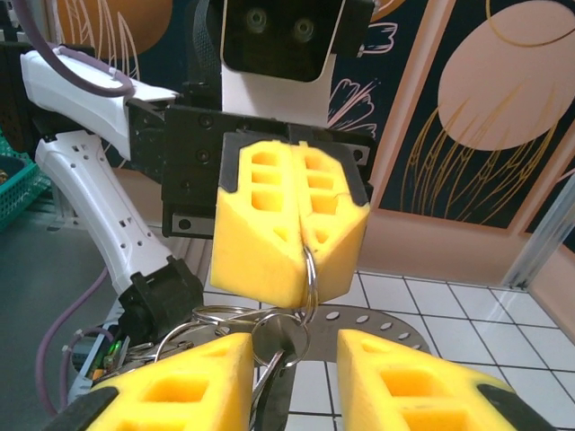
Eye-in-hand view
Is the point at x=472, y=333 out past 100 cm from the camera? Answer yes or no.
Answer: no
The point at x=278, y=293 and the point at x=472, y=333: distance?
Answer: around 66.5 cm
Figure out whether the point at x=253, y=37 or the point at x=298, y=329 is nearer the camera.
Answer: the point at x=298, y=329
Let me know the depth of the point at x=413, y=138.
Answer: around 67.3 cm
From the camera's point of view, which is nearer: the point at x=437, y=376 or the point at x=278, y=293?
Answer: the point at x=437, y=376
What's the range from the camera to the point at x=45, y=130?
Answer: around 38.7 cm
